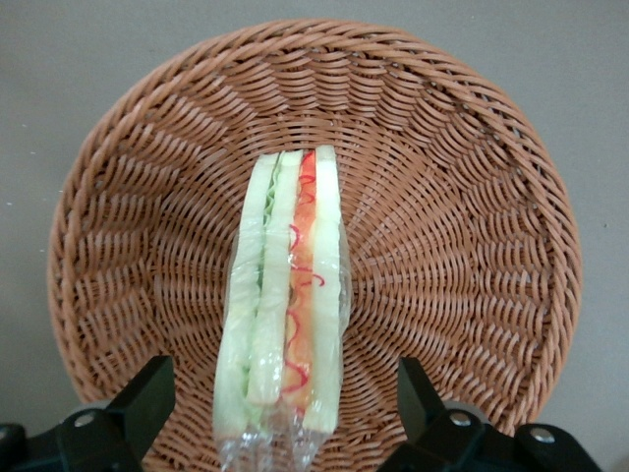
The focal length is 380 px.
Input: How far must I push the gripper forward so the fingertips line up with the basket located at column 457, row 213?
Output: 0.088 metres
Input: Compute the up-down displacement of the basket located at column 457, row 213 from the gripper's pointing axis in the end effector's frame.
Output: up by 0.056 metres
